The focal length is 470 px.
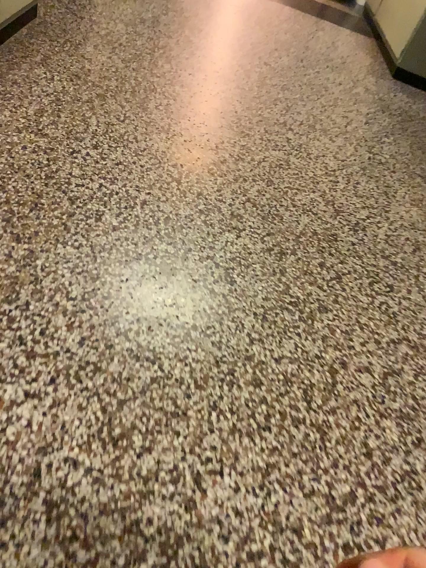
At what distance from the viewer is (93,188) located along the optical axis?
1939 millimetres

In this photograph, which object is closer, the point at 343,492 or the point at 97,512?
the point at 97,512

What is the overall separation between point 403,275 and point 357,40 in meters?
3.76

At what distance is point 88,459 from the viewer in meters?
1.19

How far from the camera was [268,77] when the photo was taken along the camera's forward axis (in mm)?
3424

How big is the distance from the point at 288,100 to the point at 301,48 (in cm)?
122

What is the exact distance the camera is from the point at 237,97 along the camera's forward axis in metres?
3.01

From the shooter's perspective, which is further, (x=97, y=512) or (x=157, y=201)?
(x=157, y=201)

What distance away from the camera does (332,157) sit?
2.80 meters

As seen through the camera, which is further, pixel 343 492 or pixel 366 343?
pixel 366 343

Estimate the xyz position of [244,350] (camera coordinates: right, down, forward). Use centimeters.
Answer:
(11, 24, 159)

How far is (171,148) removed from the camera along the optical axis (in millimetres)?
2342

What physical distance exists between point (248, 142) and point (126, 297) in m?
1.41

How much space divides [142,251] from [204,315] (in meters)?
0.36

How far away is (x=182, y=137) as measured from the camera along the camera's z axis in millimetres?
2449

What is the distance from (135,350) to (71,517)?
50 cm

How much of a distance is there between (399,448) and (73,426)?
1.00 metres

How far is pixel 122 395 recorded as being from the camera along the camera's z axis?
134cm

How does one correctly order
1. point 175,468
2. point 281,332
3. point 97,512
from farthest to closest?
point 281,332
point 175,468
point 97,512

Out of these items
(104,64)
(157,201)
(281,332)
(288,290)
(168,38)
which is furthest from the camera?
(168,38)

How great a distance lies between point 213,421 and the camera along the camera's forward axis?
1.37 m

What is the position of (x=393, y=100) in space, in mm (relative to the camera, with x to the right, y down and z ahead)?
(1488, -1470, 3889)

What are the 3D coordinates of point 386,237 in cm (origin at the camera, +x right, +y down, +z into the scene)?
(86, -20, 234)
